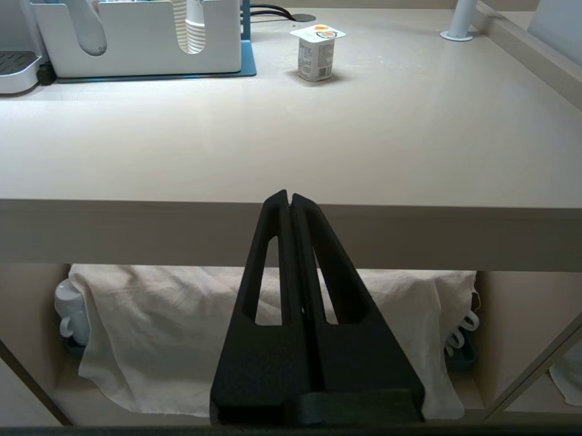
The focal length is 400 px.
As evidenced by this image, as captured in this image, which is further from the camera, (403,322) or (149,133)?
(403,322)

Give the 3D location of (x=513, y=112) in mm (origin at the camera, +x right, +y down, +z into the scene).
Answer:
(287, -137, 536)

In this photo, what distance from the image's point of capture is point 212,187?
386 millimetres

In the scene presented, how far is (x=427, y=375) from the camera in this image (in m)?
0.715

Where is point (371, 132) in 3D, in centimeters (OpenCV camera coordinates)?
(9.6, -10.3, 48.4)

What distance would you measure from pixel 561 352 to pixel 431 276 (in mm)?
202

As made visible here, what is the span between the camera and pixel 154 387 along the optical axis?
710 mm

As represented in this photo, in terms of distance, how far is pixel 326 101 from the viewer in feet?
1.773

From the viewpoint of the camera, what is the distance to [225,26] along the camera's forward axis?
0.548m

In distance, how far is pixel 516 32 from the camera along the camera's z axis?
0.707 meters

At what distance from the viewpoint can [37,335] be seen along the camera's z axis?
63.6 cm

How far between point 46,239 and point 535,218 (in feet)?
1.630

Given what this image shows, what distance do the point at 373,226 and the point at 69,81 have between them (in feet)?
1.592

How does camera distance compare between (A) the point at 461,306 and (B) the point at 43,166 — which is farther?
(A) the point at 461,306

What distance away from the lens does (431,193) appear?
1.311 ft

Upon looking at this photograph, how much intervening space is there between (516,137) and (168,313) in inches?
23.22

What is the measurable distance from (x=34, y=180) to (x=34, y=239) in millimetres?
65

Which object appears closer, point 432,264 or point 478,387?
point 432,264

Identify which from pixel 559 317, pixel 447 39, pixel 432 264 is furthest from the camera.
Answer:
pixel 447 39

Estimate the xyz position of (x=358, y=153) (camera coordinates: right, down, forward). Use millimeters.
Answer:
(74, -72, 445)

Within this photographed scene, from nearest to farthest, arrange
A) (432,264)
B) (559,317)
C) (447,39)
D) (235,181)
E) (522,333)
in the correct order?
(235,181) → (432,264) → (559,317) → (522,333) → (447,39)

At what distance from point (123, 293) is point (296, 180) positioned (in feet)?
1.447

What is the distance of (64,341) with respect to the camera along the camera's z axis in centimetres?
72.1
